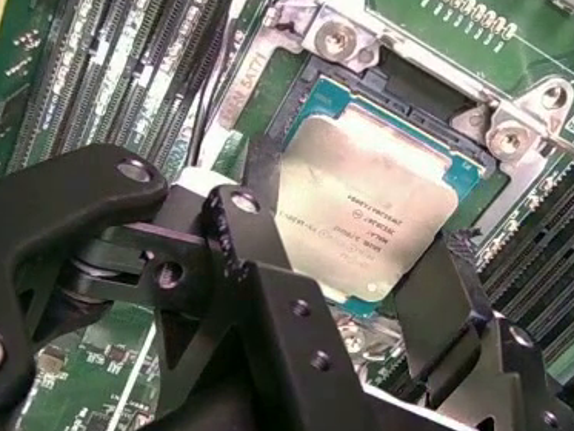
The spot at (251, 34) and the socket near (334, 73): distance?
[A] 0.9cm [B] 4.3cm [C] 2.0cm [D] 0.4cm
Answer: [C] 2.0cm
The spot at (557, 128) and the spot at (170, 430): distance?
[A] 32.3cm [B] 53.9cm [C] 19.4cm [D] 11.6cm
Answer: [D] 11.6cm
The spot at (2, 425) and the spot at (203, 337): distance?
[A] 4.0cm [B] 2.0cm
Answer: [A] 4.0cm
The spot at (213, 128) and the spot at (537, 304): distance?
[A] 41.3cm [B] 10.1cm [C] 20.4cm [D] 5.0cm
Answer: [B] 10.1cm
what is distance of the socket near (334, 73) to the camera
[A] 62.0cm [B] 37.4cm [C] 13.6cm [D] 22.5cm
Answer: [C] 13.6cm
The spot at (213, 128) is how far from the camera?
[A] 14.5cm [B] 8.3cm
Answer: [A] 14.5cm
